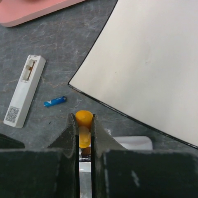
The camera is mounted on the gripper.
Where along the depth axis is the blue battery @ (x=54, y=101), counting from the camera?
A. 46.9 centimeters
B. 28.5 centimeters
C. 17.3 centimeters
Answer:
B. 28.5 centimeters
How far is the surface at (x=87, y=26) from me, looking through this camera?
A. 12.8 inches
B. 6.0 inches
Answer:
A. 12.8 inches
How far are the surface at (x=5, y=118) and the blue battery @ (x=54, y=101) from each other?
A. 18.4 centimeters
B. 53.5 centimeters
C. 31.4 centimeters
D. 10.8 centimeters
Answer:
D. 10.8 centimeters
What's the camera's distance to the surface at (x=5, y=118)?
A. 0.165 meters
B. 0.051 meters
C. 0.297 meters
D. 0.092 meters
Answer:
C. 0.297 meters
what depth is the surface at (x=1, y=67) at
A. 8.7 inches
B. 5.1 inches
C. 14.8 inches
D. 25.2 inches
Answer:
C. 14.8 inches
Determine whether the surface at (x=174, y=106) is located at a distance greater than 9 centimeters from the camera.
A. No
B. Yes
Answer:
B. Yes
